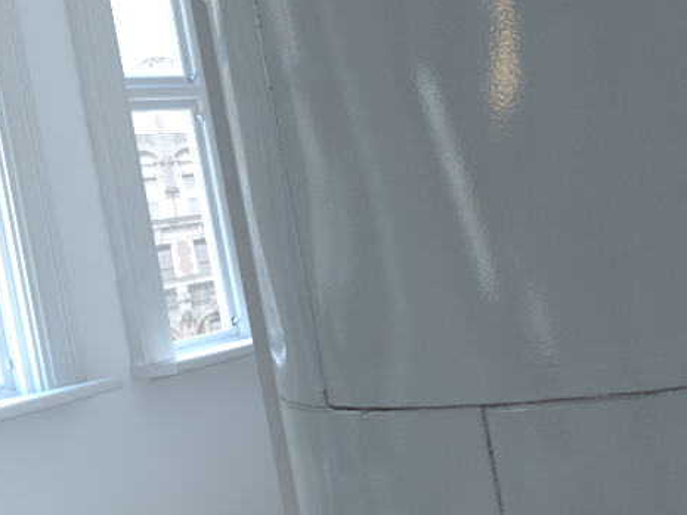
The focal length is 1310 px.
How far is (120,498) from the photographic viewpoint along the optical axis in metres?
4.63

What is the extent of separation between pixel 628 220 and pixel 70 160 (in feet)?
13.7

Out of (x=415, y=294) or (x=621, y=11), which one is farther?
(x=415, y=294)

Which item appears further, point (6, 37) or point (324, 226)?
point (6, 37)

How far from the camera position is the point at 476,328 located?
2.37ft

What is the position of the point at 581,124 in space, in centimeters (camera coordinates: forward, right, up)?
(68, 12, 7)

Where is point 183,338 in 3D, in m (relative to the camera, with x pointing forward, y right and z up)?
(5.13, -0.63, -0.32)

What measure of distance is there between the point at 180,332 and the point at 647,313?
4.53 m

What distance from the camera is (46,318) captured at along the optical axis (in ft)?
14.4

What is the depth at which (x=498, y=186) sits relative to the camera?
2.31 feet

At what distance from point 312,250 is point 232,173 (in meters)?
0.77

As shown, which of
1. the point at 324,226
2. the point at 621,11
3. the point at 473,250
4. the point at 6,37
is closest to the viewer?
the point at 621,11

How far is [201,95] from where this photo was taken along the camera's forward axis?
17.5 ft

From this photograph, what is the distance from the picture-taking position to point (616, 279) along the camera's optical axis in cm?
68

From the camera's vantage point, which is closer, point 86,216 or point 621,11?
point 621,11

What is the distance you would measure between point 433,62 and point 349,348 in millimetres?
185

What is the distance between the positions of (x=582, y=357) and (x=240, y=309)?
185 inches

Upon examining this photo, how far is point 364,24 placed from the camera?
0.75 m

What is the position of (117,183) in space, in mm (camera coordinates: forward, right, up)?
(4753, -826, 270)

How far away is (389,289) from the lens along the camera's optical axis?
0.76 m

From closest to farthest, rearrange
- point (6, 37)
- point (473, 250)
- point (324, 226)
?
point (473, 250)
point (324, 226)
point (6, 37)

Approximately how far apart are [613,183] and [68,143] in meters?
4.18

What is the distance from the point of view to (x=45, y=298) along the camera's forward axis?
440 cm
